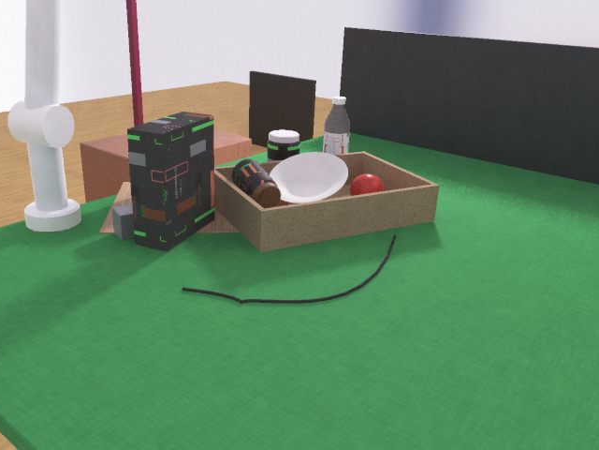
**Question:** Along the viewing direction, how far away is the plate near (309, 176)?
1) 118.3 centimetres
2) 240.5 centimetres
3) 58.2 centimetres
**Answer:** 1

**Question:** Report the depth value at the jar near (256, 183).
1) 106.6 centimetres
2) 58.4 centimetres
3) 32.0 centimetres
4) 194.3 centimetres
**Answer:** 1

**Question:** How far would I have to move to get from the plate near (309, 176) to the jar near (256, 183) in a straight line?
1) 2.5 centimetres
2) 4.6 centimetres
3) 8.4 centimetres
4) 15.5 centimetres
**Answer:** 4

**Question:** Which is closest to the camera between the spot at pixel (11, 415) and the spot at pixel (394, 194)?
1) the spot at pixel (394, 194)
2) the spot at pixel (11, 415)
**Answer:** 2

**Question:** what depth is the spot at pixel (46, 104) at
1) 24.5 centimetres
2) 192.4 centimetres
3) 96.8 centimetres
4) 48.7 centimetres
**Answer:** 3

**Question:** Quick one: depth of the spot at pixel (465, 74)?
1) 290.5 centimetres
2) 539.5 centimetres
3) 156.5 centimetres
4) 84.3 centimetres
**Answer:** 3

**Question:** Is the box near (171, 178) out past 40 centimetres from the camera?
1) No
2) Yes
**Answer:** 2

